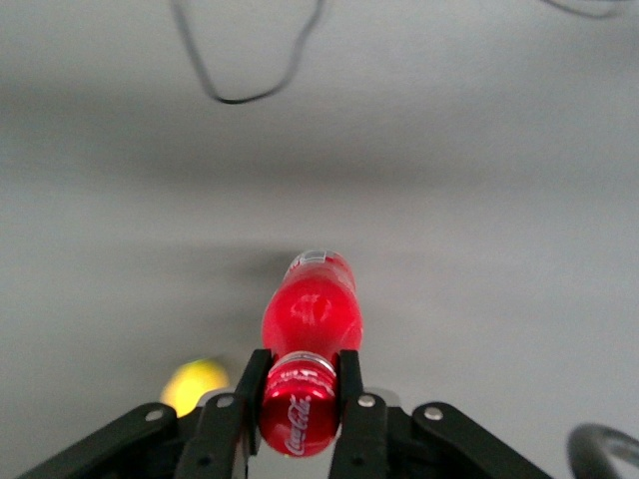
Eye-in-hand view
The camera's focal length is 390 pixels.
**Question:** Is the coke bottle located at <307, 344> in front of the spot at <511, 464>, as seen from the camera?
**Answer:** No

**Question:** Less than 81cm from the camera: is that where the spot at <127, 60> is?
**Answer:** Yes

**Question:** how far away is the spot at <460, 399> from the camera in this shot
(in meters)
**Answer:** 0.413m

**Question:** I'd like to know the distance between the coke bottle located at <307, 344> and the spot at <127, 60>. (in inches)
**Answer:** 14.1in

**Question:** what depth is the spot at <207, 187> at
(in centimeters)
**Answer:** 38.3cm

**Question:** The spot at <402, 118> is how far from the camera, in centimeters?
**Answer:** 37.8cm

